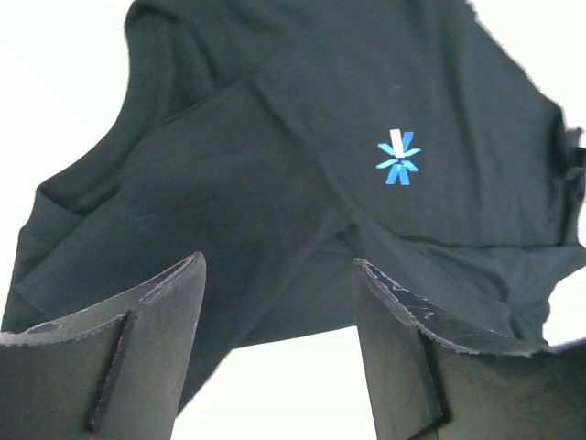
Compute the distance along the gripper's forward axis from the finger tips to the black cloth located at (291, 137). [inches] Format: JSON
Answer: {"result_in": 6.0}
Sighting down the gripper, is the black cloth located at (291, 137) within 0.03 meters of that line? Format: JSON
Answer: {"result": false}
